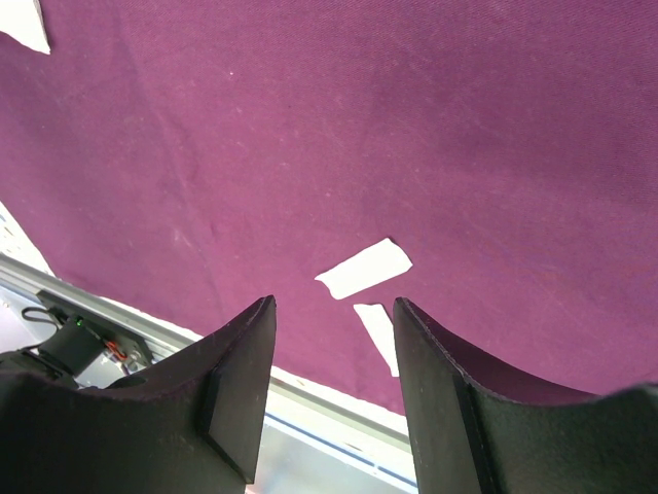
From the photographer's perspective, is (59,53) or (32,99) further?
(32,99)

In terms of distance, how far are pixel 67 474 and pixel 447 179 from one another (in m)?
0.17

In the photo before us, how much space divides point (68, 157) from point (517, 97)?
1.075 feet

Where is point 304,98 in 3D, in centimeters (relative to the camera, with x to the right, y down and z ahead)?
(-1.5, -7.4, 19.2)

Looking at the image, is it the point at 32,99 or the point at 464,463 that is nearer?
the point at 464,463

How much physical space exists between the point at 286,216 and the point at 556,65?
16.1cm

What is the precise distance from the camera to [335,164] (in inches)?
8.22

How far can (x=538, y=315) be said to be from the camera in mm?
214

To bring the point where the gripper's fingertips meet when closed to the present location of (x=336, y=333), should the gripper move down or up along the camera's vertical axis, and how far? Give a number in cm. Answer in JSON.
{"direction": "down", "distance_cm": 4.4}

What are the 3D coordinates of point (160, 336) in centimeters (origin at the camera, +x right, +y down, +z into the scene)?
(-21.7, 10.1, 49.5)

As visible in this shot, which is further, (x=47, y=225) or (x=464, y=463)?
(x=47, y=225)

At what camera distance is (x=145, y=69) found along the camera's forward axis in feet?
0.73

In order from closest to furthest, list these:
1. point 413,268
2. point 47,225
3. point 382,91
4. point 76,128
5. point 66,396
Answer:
point 66,396 → point 382,91 → point 413,268 → point 76,128 → point 47,225

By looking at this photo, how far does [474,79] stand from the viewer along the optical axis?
154 millimetres

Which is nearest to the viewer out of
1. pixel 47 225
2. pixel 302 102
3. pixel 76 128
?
pixel 302 102

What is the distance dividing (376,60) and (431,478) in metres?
0.15

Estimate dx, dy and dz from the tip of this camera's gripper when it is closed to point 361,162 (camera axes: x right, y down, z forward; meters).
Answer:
(0.013, -0.063, 0.052)

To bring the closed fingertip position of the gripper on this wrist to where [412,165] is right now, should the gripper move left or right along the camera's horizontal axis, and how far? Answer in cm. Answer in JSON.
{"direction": "right", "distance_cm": 3.7}

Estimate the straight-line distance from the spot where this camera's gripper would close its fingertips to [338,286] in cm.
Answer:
12.2

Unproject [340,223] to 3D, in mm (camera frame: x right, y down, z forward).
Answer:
(2, -17, 234)

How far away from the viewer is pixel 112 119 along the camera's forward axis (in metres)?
0.26

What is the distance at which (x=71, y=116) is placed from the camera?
281mm

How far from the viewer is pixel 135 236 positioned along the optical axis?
0.35 meters

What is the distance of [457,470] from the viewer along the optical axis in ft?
0.23

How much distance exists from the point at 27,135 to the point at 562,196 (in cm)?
38.5

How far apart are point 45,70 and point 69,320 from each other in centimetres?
40.8

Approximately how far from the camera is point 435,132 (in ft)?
0.57
